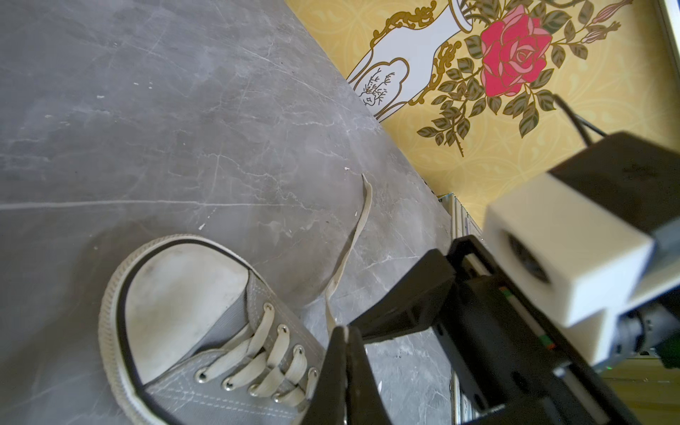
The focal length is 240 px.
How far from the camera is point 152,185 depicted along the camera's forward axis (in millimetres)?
177

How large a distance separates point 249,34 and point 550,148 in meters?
0.59

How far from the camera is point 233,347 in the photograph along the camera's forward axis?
137mm

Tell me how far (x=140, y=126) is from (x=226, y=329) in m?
0.16

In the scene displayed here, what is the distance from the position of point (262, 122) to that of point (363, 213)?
17.0 centimetres

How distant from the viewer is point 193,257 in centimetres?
14.1

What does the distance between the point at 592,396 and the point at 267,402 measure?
6.29 inches

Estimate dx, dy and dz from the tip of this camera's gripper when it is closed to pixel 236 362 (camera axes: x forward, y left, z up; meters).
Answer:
(0.039, 0.060, -0.032)

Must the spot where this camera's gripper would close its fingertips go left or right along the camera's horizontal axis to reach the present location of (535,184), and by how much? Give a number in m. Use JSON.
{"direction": "right", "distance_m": 0.061}

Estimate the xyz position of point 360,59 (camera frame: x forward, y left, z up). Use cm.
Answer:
(50.2, -3.9, 28.9)

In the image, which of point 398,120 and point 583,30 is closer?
point 583,30

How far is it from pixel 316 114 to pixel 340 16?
10.03 inches

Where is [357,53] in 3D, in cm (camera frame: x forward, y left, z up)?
(49.6, -3.3, 29.9)

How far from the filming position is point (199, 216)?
7.52 inches

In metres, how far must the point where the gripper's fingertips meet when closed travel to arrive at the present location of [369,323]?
0.04

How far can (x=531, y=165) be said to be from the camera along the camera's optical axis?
0.52m

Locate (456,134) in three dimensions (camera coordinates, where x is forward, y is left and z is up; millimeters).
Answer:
(531, -256, 150)

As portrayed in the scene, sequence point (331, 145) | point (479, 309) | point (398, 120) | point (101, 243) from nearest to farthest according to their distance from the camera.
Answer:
1. point (479, 309)
2. point (101, 243)
3. point (331, 145)
4. point (398, 120)

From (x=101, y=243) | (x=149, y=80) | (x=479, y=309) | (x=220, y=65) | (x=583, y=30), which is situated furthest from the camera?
(x=583, y=30)

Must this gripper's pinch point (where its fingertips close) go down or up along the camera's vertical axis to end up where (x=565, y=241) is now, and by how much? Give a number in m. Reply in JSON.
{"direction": "up", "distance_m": 0.041}

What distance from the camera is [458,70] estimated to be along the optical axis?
458mm

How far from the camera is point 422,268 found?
141mm

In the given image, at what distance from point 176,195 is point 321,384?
0.18 m

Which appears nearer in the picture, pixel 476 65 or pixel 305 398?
pixel 305 398

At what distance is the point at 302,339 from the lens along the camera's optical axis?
0.16m

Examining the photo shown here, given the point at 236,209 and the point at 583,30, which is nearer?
the point at 236,209

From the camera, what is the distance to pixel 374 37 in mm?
470
